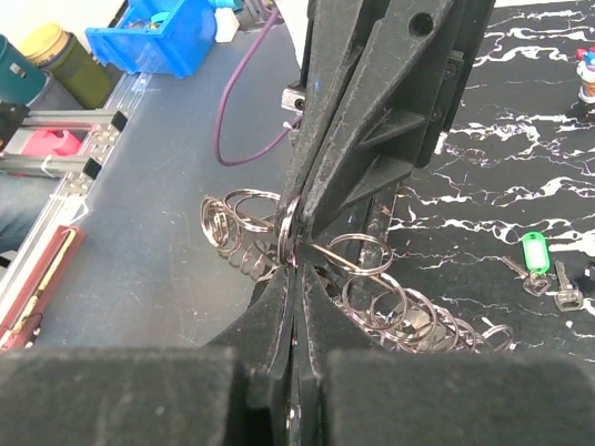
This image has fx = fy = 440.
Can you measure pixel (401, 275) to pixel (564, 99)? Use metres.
0.309 m
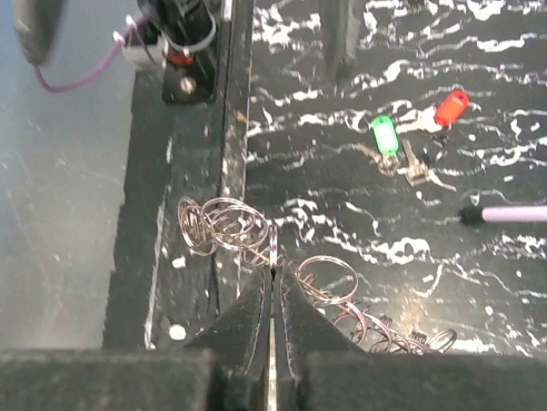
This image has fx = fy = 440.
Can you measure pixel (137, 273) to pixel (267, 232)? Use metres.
0.158 m
